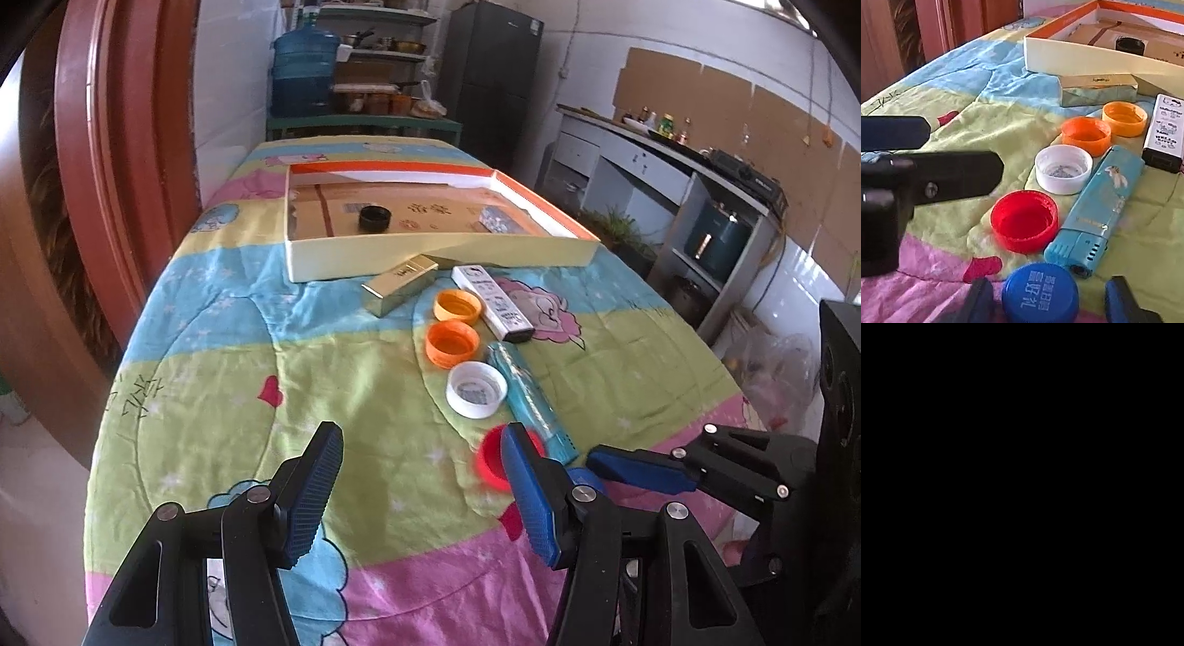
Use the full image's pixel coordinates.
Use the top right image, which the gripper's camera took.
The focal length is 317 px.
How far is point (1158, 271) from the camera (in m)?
0.133
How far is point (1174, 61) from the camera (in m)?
0.289
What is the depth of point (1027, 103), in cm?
22.8
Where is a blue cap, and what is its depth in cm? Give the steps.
Location: (1040, 300)
Edges: (1001, 304), (1078, 296)
Size in pixels = √((1078 - 1001)² + (304 - 296)²) = 77 px
True size ≈ 2.9 cm
Distance = focal length · true size / size in pixels = 317 · 2.9 / 77 = 11.9 cm
